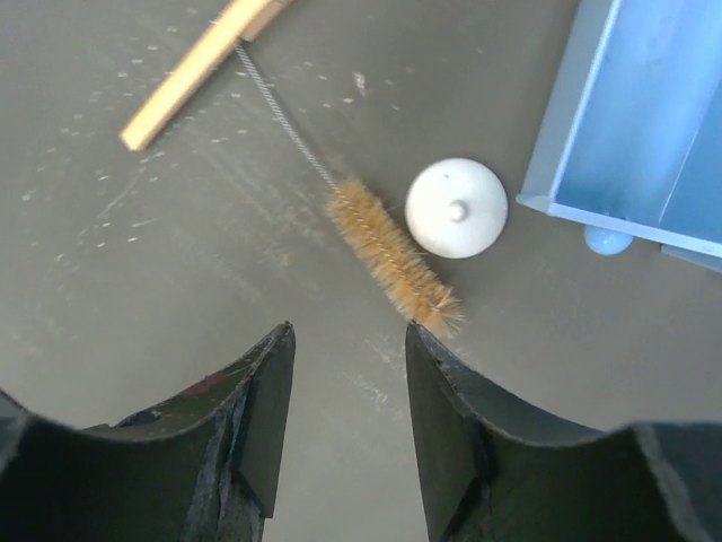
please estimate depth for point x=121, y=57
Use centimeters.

24.5 cm

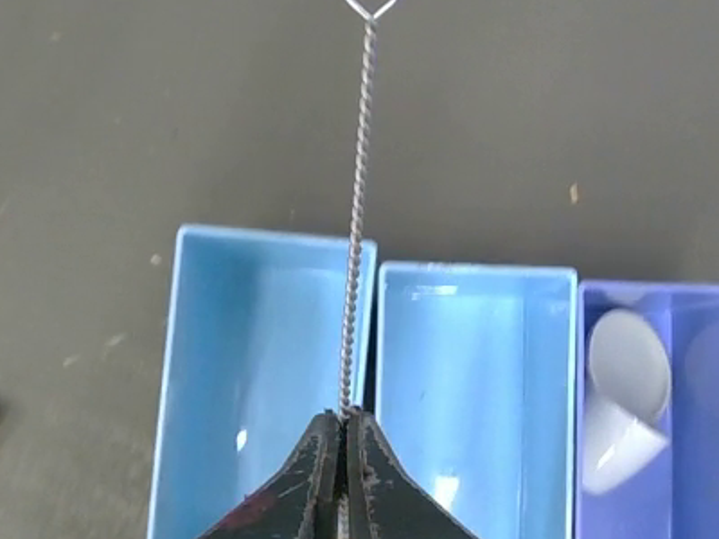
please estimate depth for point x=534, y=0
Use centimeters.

35.8 cm

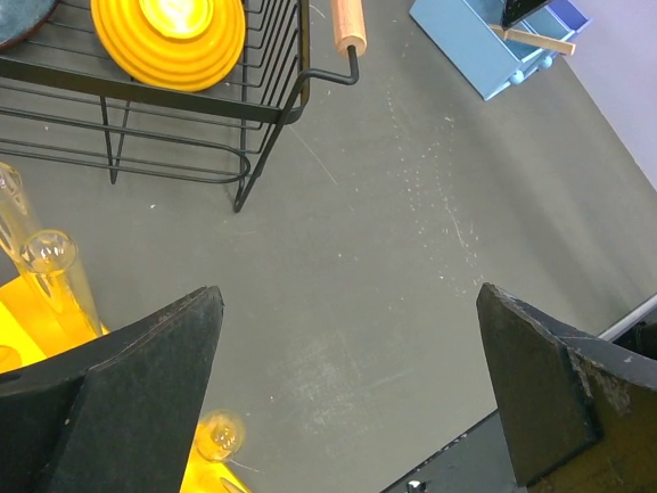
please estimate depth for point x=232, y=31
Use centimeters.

38.9 cm

